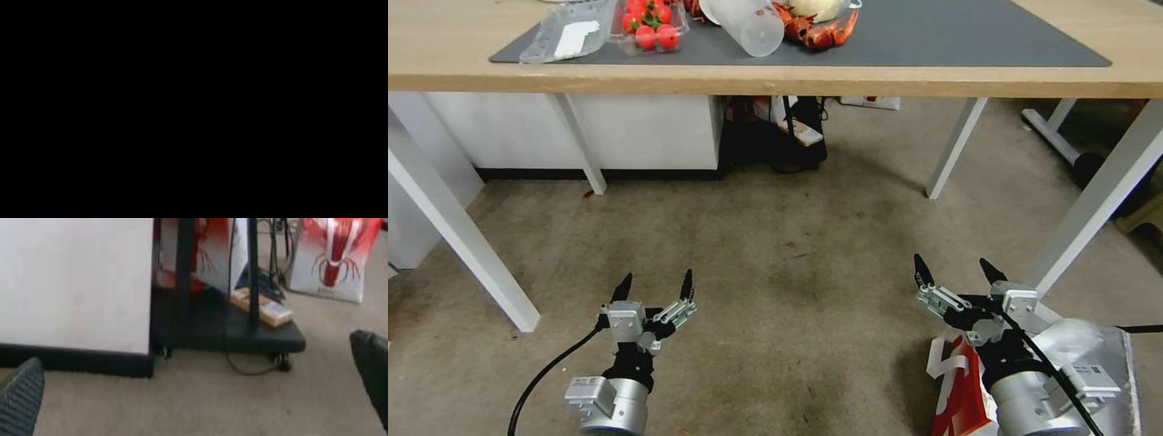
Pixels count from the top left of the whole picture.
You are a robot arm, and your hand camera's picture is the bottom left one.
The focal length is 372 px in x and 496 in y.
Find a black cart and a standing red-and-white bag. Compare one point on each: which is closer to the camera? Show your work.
Black cart: pixel (224, 329), depth ~ 98.9 cm
Standing red-and-white bag: pixel (338, 246), depth ~ 137.8 cm
Compare the depths: 98.9 < 137.8
Closer: black cart
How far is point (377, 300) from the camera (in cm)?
151.5
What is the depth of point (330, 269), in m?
1.413
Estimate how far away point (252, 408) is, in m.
0.862
